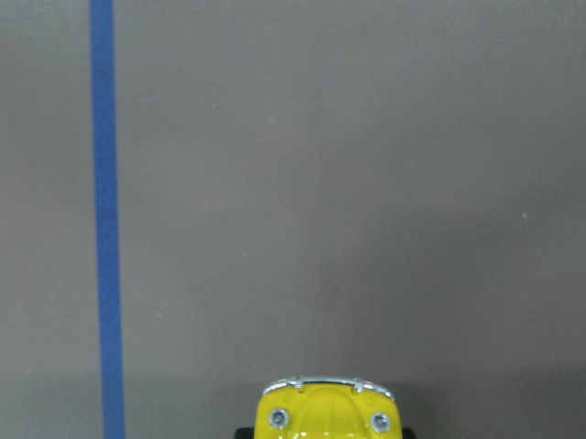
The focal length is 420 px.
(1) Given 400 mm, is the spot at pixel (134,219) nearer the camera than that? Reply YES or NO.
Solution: YES.
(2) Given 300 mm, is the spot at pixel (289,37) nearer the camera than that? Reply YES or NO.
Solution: YES.
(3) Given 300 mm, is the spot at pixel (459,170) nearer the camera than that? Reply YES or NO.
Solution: YES.
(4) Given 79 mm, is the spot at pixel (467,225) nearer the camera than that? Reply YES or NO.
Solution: NO.
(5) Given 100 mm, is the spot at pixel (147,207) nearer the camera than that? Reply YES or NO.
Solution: NO.
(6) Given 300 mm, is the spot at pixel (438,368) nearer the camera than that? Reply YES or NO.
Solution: YES.
